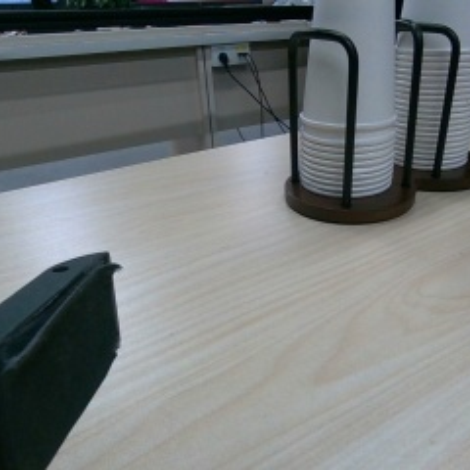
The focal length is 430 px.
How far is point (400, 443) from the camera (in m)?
0.16
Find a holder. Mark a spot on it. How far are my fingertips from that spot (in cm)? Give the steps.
Where the fingertips would meet: pixel (318, 263), depth ~ 11.4 cm
Holder: pixel (378, 208), depth ~ 31.3 cm
Forward = object depth - fingertip depth = 31.3 - 11.4 = 19.9 cm
Right of the fingertips ~ 6.2 cm
Down from the fingertips ~ -2.7 cm
Total distance = sqrt(forward**2 + right**2 + down**2) = sqrt(19.9**2 + 6.2**2 + (-2.7)**2) = 21.0 cm
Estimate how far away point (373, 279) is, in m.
0.25
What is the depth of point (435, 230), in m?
0.30
